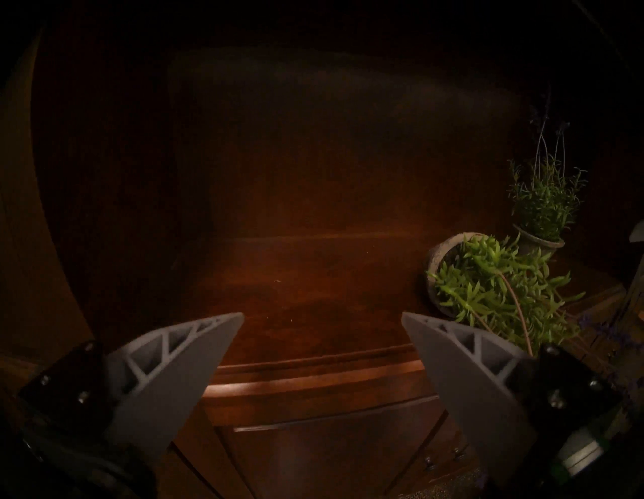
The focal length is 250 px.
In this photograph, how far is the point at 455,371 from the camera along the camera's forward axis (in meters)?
0.072

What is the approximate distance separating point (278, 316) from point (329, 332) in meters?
0.060

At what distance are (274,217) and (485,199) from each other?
1.511 ft

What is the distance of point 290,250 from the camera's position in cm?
41.1

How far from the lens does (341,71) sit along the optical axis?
0.354m

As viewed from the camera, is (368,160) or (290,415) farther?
(368,160)

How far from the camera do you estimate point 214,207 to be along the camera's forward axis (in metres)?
0.416

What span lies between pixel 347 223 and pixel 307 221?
79 millimetres

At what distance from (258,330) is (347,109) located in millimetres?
359

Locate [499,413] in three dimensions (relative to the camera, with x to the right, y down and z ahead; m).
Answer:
(0.045, 0.041, 0.051)

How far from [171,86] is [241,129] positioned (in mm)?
125

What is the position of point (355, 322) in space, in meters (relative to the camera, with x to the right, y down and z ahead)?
(0.038, 0.079, 0.266)

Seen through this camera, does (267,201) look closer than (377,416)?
No

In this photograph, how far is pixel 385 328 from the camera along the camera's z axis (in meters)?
0.258

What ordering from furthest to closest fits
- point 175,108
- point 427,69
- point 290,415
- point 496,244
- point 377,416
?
point 427,69 → point 175,108 → point 377,416 → point 290,415 → point 496,244

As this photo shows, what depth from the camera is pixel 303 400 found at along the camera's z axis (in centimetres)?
21.5

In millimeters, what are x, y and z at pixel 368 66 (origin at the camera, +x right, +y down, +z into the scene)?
(76, -295, 358)

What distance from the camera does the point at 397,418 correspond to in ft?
0.892

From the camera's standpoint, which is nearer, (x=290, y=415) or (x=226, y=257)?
(x=290, y=415)

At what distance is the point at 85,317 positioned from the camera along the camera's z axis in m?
0.141

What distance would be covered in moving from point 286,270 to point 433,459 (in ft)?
1.498

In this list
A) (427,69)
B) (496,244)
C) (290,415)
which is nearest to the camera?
(496,244)

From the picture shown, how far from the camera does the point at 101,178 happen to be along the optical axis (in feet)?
0.577
